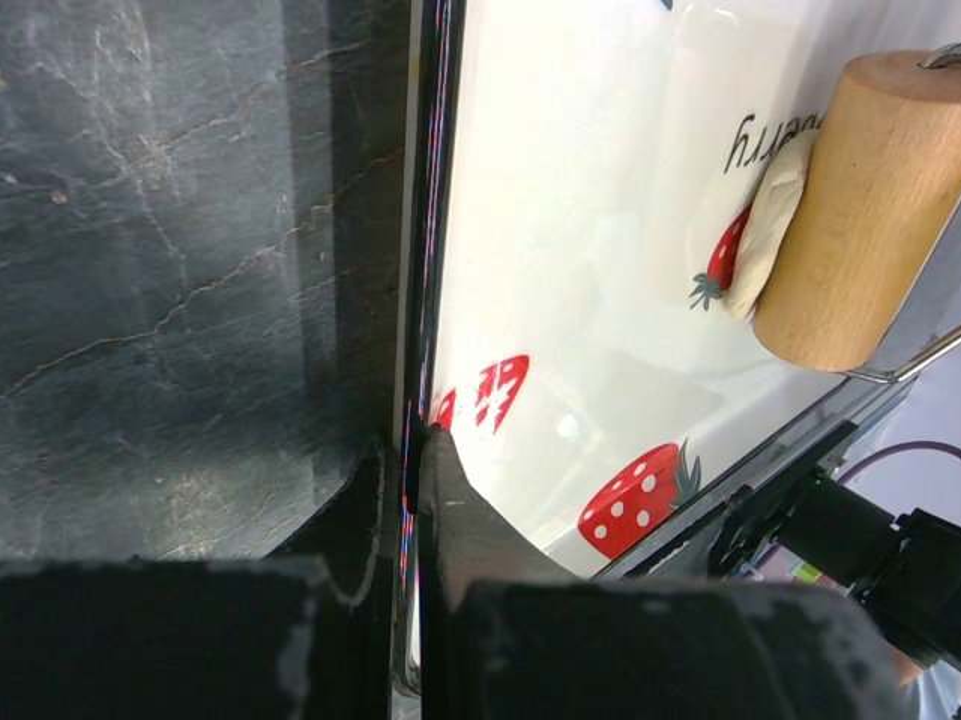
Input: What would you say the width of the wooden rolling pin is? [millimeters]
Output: Around 40 millimetres.
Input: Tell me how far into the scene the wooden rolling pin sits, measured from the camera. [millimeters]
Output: Around 166 millimetres.
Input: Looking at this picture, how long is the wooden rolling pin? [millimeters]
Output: Around 94 millimetres.
